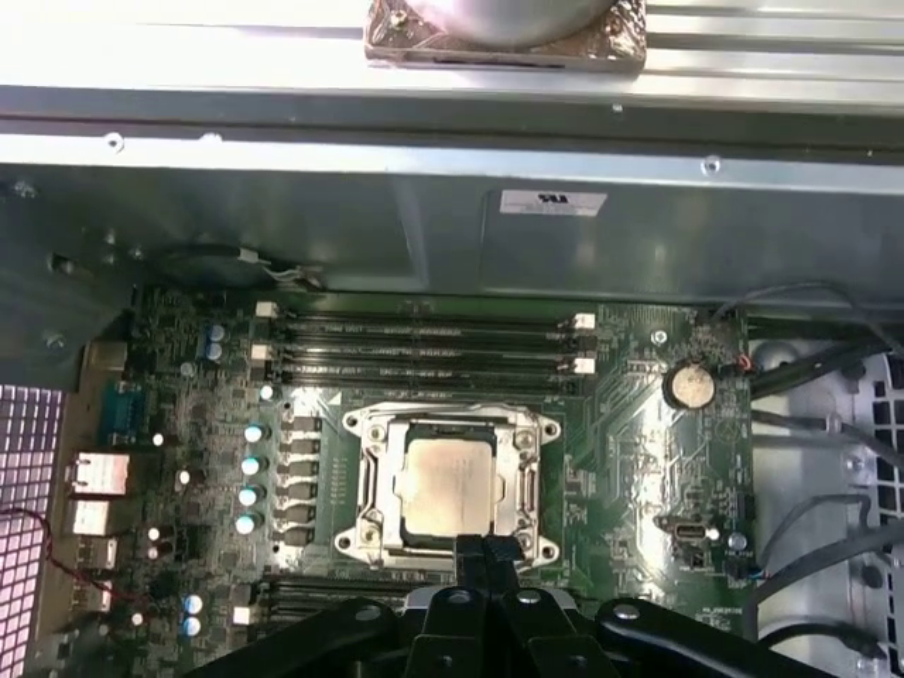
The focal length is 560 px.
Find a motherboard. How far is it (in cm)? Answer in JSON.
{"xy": [315, 438], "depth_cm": 27.0}
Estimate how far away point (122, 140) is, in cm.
13.1
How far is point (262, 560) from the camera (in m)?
0.262
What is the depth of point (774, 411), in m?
0.286
